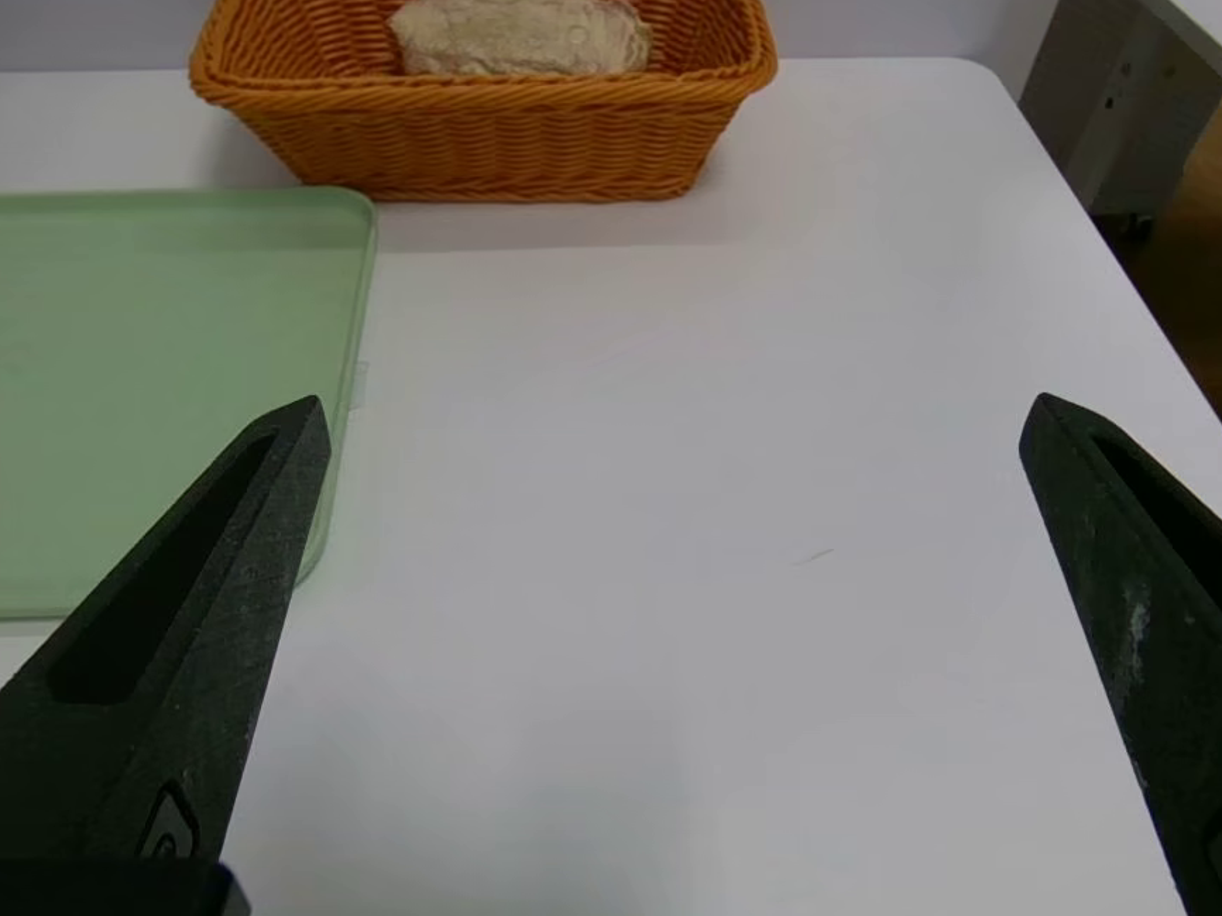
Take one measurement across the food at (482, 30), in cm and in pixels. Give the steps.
True size ≈ 15.7 cm
Endpoints: (389, 28), (652, 35)
Size in the image = √((652 - 389)² + (35 - 28)²) = 263 px
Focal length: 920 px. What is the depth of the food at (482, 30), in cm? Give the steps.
Depth = focal length × true size / size in the image = 920 × 15.7 / 263 = 54.9 cm
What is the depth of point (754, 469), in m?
0.400
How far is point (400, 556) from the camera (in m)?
0.370
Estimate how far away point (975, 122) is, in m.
0.586
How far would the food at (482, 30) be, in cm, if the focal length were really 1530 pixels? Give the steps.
Depth = focal length × true size / size in the image = 1530 × 15.7 / 263 = 91.3 cm
